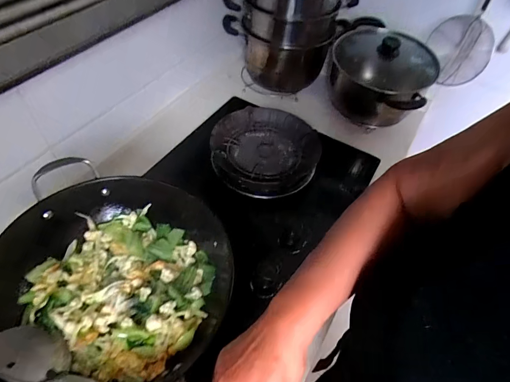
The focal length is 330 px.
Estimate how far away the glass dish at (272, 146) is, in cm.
79.3
